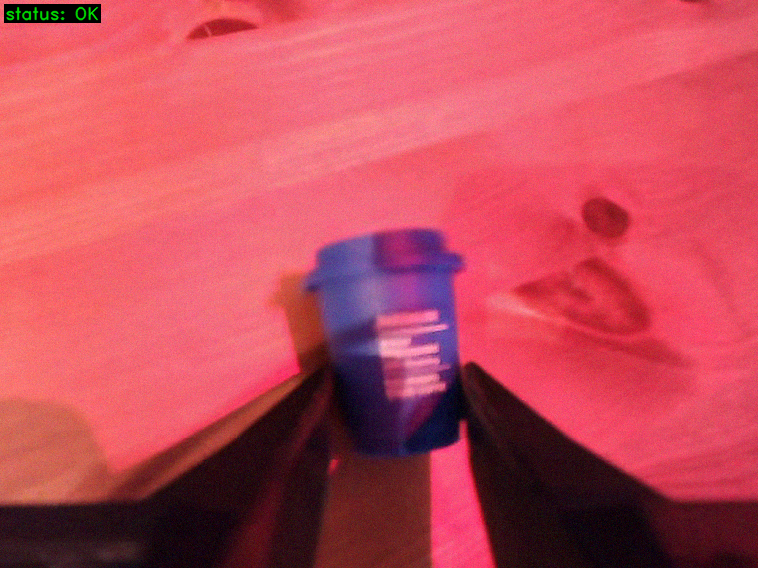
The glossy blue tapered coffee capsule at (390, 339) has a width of 2.7 centimetres.
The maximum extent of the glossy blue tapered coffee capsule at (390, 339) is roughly 4.3 centimetres.
